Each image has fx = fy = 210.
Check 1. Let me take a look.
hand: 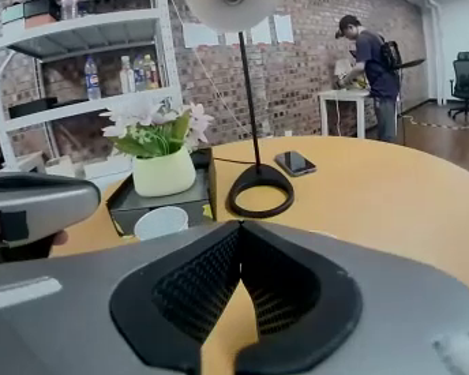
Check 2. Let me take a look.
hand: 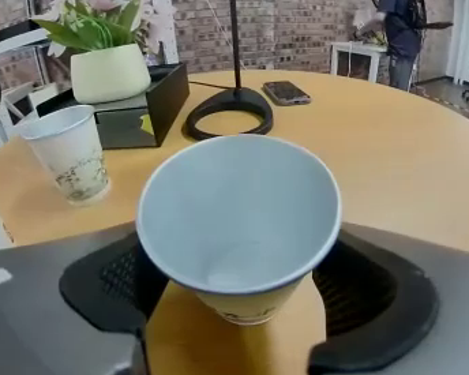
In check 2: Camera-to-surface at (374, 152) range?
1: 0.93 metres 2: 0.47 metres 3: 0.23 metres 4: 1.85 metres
3
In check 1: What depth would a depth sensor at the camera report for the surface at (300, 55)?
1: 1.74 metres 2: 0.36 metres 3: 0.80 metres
1
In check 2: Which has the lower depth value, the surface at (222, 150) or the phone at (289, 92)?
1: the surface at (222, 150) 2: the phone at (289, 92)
1
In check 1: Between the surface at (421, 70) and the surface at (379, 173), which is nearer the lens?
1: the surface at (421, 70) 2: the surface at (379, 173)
2
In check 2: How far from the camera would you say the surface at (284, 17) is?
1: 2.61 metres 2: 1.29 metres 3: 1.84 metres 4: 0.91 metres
2
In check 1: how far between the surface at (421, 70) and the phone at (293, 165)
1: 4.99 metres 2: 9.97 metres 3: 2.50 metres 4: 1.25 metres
1
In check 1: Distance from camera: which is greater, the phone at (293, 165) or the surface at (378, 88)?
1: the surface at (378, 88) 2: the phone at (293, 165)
1
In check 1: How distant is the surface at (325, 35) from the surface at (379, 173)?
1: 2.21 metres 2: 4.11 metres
1
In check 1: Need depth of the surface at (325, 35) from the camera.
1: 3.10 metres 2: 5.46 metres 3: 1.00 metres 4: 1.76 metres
4
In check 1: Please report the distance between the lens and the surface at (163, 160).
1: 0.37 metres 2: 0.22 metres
1
